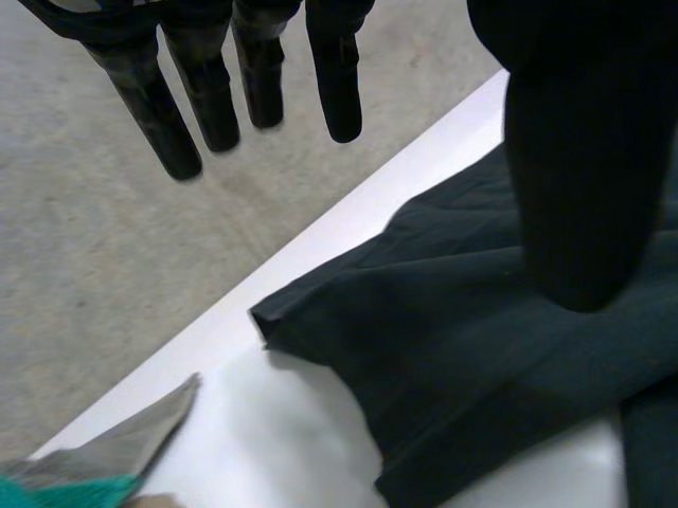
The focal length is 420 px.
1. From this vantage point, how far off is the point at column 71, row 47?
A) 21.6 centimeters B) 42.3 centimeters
B)
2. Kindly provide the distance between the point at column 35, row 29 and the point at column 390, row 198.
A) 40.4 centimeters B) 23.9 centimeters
A)
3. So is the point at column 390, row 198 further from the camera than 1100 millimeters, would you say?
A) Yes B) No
B)
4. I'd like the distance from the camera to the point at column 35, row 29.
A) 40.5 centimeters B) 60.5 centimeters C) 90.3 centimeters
A)
